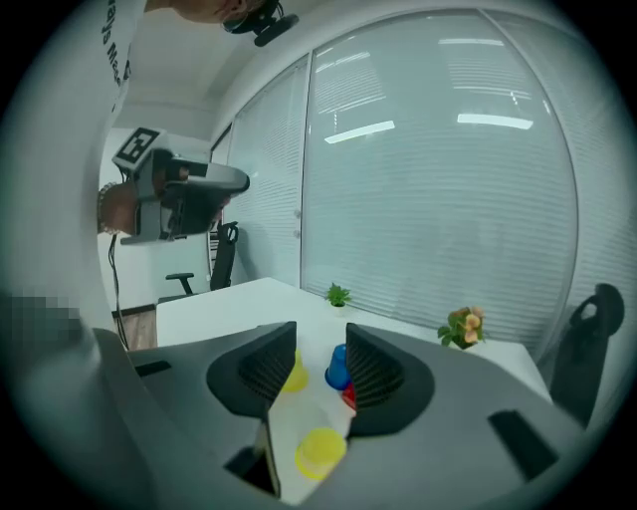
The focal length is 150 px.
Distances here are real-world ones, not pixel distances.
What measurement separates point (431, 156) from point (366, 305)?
22.06 inches

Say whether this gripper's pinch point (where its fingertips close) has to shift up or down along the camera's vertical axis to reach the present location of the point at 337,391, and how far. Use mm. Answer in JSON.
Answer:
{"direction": "down", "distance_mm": 213}

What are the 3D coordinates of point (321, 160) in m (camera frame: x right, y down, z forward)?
(0.010, -0.410, 0.606)

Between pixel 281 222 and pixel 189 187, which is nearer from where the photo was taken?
pixel 189 187

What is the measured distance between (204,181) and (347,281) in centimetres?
55.2

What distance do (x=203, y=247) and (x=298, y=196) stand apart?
2035 mm

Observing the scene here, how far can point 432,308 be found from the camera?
0.407 m

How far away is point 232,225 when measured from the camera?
100.5 cm

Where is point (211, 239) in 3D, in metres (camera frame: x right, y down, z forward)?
(-1.669, -0.220, 2.040)

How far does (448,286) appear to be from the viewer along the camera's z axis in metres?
0.375

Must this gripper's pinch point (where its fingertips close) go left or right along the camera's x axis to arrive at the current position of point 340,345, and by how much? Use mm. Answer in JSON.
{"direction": "right", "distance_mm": 48}

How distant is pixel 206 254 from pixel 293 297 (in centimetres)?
206.0

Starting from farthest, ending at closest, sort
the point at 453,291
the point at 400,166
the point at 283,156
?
the point at 283,156
the point at 400,166
the point at 453,291

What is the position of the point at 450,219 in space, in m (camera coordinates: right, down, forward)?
(0.382, -0.100, 0.355)

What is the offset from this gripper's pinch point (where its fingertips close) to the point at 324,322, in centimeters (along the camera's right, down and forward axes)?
(2.4, 16.9, 36.0)

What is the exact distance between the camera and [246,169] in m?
1.018

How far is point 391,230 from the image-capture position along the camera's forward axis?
1.547 ft

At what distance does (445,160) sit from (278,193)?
0.770 m

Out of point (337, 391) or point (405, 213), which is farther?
point (405, 213)

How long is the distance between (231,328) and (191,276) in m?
1.064

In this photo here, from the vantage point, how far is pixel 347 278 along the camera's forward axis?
0.593 metres

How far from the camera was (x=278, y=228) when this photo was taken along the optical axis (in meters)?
0.822

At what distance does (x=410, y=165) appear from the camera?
40.3cm

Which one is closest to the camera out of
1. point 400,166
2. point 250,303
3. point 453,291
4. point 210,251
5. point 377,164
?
point 453,291

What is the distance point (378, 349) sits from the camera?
6.7cm

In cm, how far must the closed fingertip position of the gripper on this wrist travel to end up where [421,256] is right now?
45.5
